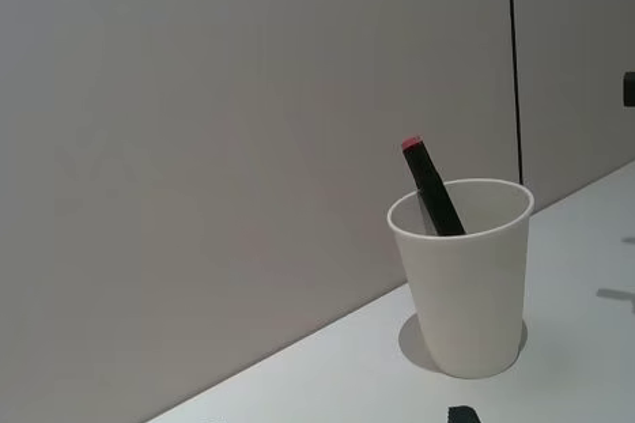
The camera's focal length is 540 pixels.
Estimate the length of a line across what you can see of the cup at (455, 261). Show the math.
Real size ≈ 12.8 cm
Edges: (446, 373), (463, 179)
Size in pixels = sqrt((463 - 446)^2 + (373 - 179)^2) = 195 px
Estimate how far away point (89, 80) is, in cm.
30.3
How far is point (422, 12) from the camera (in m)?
0.402
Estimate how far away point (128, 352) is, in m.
0.361
